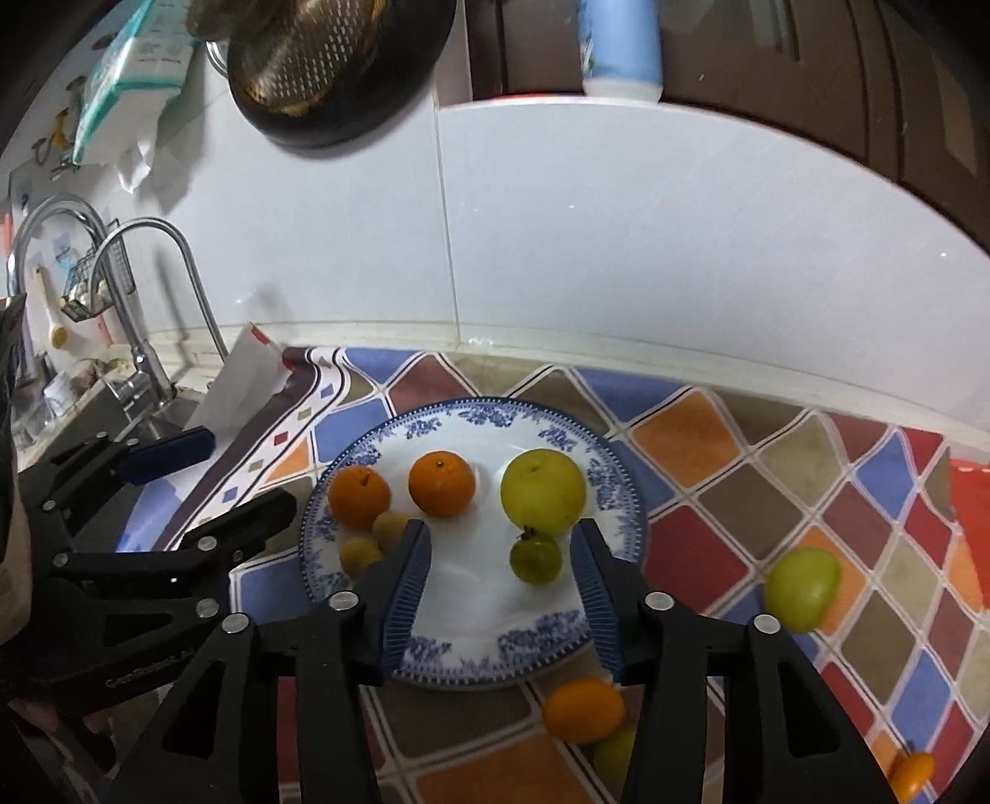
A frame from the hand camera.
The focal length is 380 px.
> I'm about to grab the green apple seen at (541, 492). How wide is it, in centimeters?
4.7cm
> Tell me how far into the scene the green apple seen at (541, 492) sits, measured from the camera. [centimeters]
19.7cm
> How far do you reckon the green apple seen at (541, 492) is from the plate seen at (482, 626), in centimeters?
7.7cm
